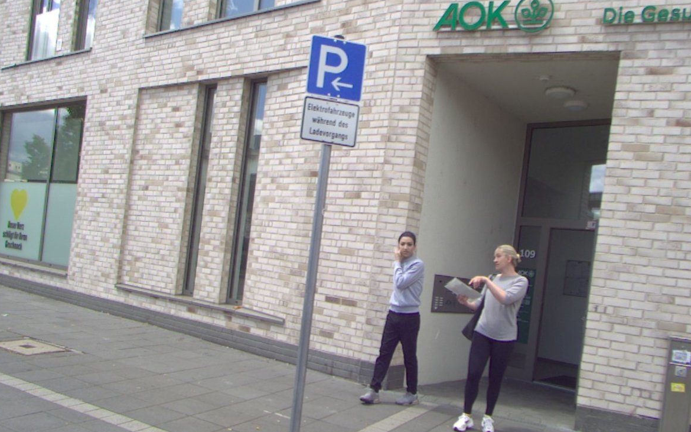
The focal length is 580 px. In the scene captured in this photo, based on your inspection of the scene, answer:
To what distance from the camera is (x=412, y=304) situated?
5877 mm

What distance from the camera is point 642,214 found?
5858 millimetres

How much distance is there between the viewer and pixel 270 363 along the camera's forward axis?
7.30 meters

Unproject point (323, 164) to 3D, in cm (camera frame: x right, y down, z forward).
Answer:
(-29, -62, 747)

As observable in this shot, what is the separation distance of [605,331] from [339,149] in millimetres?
3490

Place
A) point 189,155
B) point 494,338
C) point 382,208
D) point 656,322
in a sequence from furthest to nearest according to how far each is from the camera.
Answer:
point 189,155
point 382,208
point 656,322
point 494,338

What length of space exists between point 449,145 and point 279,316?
120 inches

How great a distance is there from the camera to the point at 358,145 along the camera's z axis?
431cm

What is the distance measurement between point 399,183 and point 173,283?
13.8 feet

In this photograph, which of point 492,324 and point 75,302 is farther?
point 75,302

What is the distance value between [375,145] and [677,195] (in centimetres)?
320

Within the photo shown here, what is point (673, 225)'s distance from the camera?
18.9ft

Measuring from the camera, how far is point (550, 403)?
7.14 m

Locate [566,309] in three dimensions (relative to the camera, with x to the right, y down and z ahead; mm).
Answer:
(4255, 1751, 11228)

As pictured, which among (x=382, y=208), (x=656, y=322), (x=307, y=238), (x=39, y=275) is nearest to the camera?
(x=656, y=322)

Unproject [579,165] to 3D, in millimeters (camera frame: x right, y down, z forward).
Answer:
(4454, -904, 11311)

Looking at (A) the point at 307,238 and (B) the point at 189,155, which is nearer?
(A) the point at 307,238

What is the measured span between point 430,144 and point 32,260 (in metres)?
9.14

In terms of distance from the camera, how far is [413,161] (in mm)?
6799

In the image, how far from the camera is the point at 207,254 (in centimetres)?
866

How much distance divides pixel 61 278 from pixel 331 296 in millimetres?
6395

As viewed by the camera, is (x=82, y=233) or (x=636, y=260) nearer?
(x=636, y=260)

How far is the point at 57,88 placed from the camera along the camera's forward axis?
11.7 m
